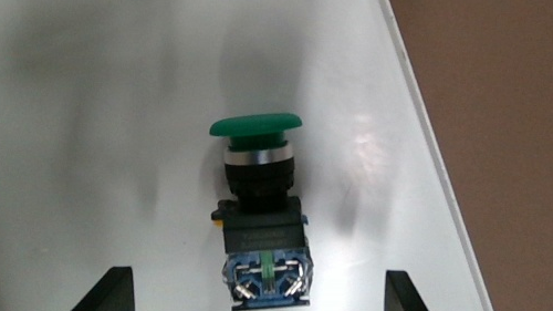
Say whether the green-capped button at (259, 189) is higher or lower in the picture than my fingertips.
Higher
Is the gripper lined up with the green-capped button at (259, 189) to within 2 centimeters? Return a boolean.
False
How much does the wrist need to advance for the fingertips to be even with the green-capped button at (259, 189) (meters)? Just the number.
0.02
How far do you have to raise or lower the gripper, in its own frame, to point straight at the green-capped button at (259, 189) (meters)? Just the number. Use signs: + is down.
-0.03
